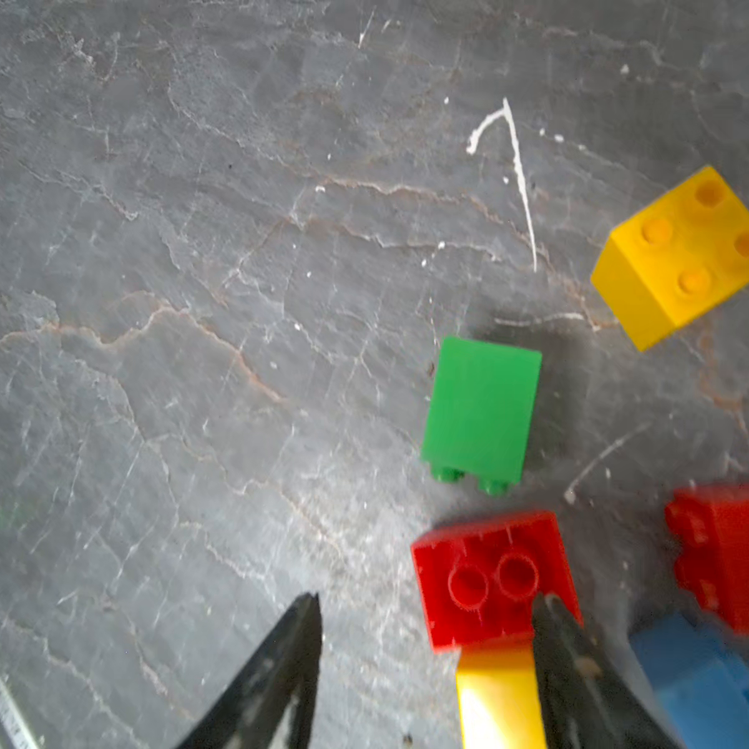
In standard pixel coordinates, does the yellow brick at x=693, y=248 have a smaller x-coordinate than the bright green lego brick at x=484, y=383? no
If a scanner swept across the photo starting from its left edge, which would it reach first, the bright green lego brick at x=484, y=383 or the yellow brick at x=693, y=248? the bright green lego brick
